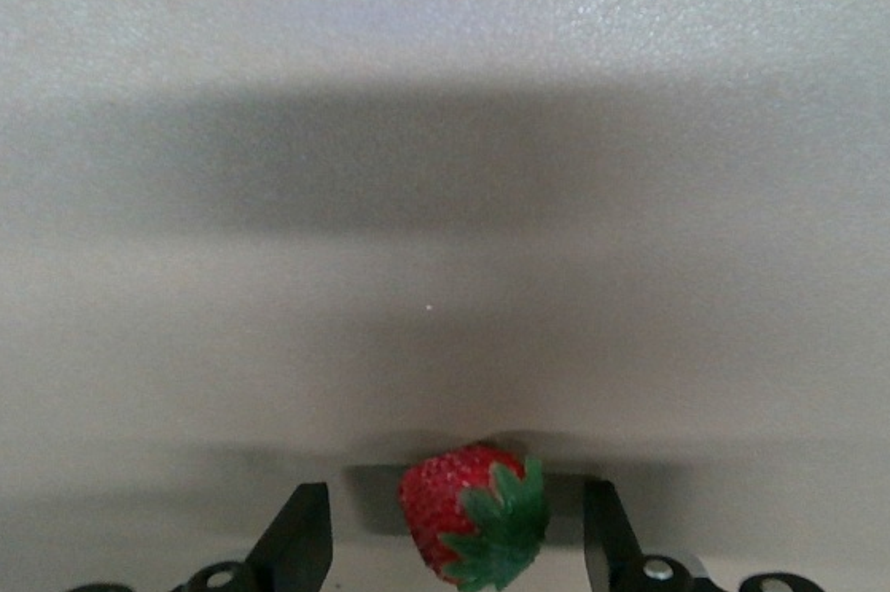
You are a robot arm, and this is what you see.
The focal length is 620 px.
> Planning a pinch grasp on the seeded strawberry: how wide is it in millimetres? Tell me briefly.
About 31mm across.
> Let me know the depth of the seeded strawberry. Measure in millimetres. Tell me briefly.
134mm from the camera.
